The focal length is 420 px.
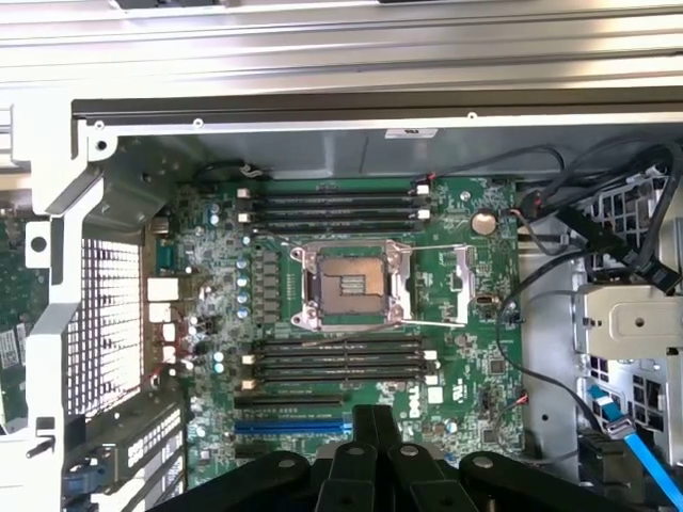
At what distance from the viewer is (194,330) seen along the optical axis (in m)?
0.347

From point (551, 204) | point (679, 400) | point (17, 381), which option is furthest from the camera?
point (551, 204)

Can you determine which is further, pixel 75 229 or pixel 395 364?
pixel 395 364

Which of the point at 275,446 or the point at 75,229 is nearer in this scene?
the point at 75,229

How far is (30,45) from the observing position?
0.386 m

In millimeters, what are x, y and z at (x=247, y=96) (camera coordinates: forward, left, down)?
(208, 47, -82)

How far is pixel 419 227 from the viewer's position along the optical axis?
0.349 metres

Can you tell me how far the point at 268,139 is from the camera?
0.247m

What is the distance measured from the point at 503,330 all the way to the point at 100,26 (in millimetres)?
455

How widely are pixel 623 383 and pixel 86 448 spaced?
372 millimetres

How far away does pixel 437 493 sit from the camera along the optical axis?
3.32 inches

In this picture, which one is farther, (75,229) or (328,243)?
(328,243)

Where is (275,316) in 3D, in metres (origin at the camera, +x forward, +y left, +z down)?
(0.352, 0.054, 0.046)

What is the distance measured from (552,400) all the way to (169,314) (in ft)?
1.089

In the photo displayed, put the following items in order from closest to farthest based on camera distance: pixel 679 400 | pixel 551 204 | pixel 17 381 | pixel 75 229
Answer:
pixel 75 229, pixel 679 400, pixel 17 381, pixel 551 204

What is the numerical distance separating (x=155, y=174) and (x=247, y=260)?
10.2cm

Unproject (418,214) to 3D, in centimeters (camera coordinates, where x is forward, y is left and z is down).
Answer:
(34.4, -6.4, -3.8)

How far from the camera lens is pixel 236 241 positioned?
359mm

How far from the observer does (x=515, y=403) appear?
1.152 ft

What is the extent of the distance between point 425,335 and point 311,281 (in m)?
0.107

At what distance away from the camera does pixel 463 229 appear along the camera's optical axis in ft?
1.178

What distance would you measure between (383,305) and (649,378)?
0.196 meters

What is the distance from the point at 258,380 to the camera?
34.9 cm
